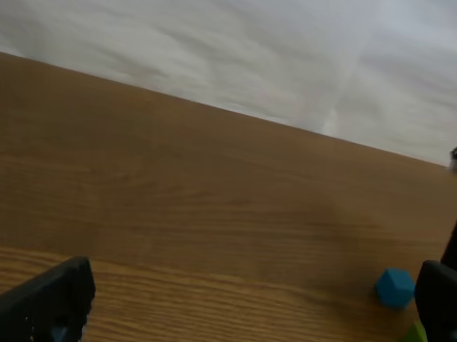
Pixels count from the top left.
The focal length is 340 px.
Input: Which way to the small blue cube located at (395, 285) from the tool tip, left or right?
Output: Right, judging by the image.
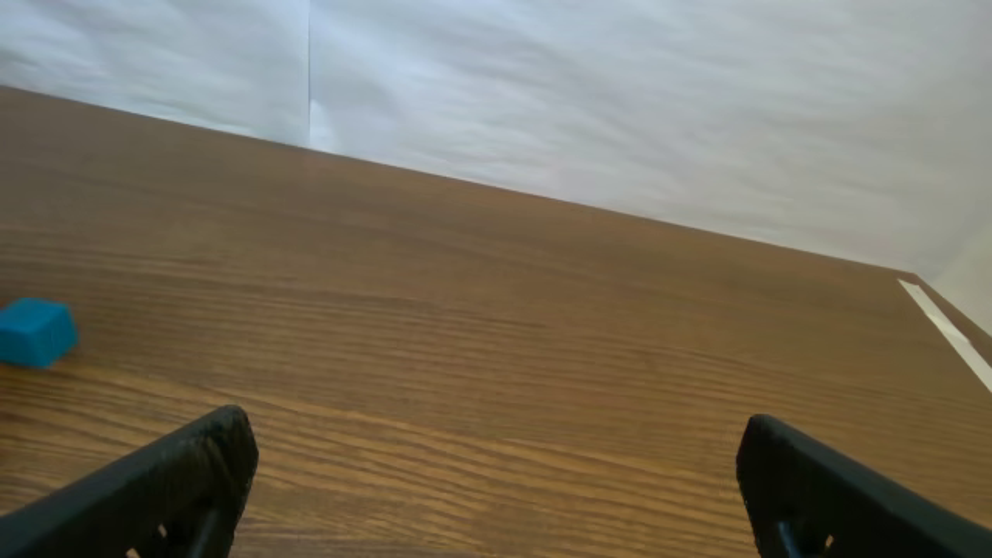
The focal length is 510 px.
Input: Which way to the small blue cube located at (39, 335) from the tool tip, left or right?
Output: Left, judging by the image.
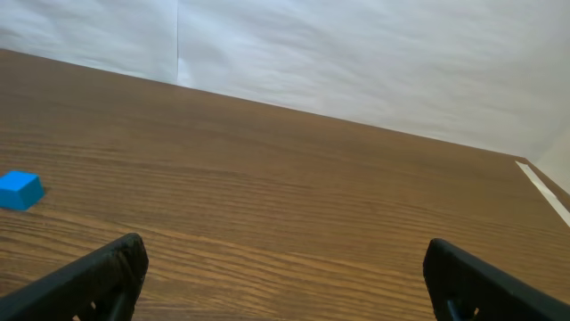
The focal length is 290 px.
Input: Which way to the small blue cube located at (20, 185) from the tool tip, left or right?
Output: Left, judging by the image.
